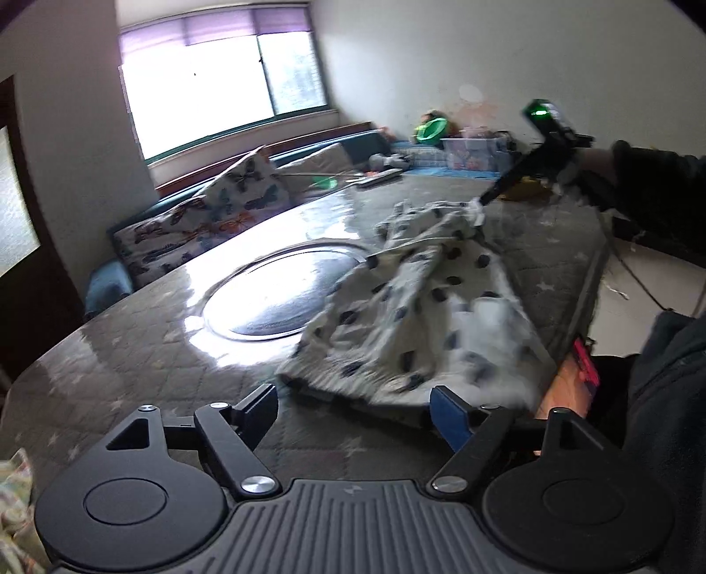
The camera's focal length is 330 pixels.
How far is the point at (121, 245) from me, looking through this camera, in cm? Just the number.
153.7

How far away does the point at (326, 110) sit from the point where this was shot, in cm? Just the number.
301.7

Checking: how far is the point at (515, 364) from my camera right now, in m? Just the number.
0.215

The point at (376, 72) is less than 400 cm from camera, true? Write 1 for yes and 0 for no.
1

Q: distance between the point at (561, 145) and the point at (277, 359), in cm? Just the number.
46.1

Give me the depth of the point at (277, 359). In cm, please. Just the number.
33.4

